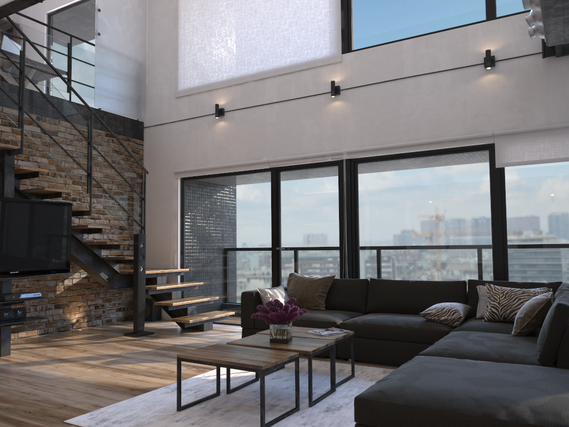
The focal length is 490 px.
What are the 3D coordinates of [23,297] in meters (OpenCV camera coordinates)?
(-2.45, 0.72, 4.63)

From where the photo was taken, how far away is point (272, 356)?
2.99 meters

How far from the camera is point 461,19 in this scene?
5230mm

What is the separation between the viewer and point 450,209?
5.22 meters

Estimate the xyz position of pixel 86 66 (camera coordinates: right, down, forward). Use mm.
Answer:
(-2714, -2110, 6749)

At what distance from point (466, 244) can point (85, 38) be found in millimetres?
7045

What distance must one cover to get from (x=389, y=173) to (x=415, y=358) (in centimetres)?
301

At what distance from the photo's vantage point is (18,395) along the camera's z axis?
11.3 feet

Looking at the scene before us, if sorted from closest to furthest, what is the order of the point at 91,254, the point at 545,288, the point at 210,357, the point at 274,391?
the point at 210,357
the point at 274,391
the point at 545,288
the point at 91,254

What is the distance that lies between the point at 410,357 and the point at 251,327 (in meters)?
1.59

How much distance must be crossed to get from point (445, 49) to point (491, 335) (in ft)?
10.4

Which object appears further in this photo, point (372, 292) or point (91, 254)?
point (91, 254)

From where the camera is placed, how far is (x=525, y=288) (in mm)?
4306

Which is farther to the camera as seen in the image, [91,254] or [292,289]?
[91,254]

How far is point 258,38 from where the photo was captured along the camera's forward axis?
6.46 meters

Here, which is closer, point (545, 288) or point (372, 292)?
point (545, 288)

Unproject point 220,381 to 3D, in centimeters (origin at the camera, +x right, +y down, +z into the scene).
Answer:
(-44, 110, 339)

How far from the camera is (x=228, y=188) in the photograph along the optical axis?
670 cm

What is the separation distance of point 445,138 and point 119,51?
15.5ft

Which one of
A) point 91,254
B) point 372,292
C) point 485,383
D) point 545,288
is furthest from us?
point 91,254

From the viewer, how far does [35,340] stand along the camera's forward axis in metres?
5.57

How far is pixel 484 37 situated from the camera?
198 inches

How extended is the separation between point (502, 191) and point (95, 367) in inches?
165
